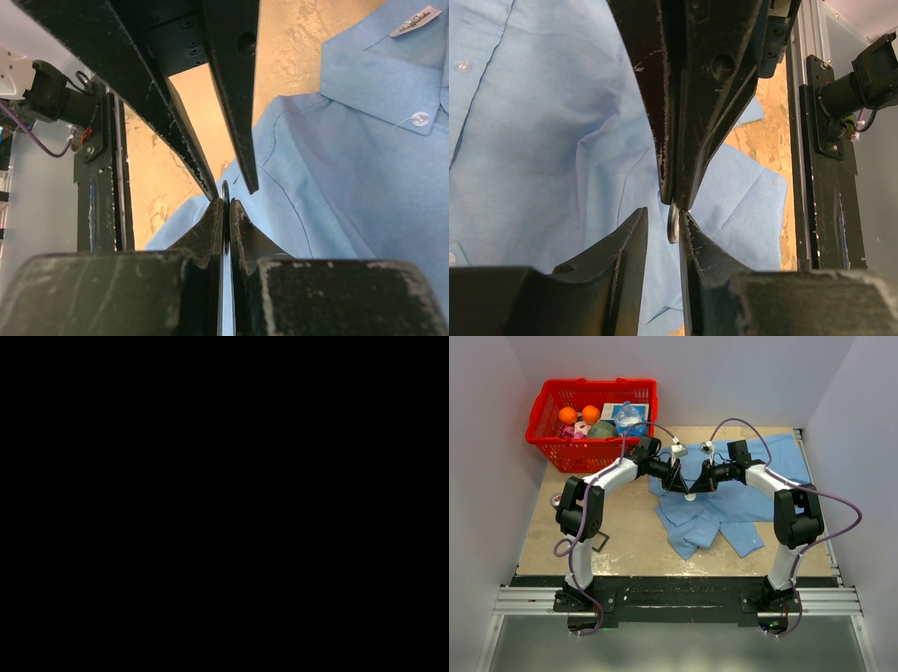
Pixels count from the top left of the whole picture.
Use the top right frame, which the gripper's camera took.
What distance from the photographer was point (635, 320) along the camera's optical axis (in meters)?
0.115

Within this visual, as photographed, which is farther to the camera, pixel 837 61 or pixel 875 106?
pixel 837 61

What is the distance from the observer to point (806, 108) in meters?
0.463

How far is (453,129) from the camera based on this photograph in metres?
0.199

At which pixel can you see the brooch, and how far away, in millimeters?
(673, 224), 144 millimeters

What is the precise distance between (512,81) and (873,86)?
449mm

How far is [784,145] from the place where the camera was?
16.34 inches

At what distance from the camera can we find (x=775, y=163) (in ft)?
1.291

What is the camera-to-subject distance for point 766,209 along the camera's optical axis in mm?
278

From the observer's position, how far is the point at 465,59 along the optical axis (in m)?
0.217

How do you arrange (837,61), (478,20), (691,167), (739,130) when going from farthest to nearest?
(837,61) → (739,130) → (478,20) → (691,167)

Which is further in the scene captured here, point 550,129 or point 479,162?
point 550,129

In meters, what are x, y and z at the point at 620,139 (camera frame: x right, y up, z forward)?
(-0.056, 0.030, 0.267)

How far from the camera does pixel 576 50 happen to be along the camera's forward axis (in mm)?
267

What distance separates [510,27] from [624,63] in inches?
4.13

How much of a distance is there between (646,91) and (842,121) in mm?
475

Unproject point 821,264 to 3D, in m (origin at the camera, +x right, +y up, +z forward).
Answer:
(0.205, -0.135, 0.385)

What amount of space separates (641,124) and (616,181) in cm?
6.8
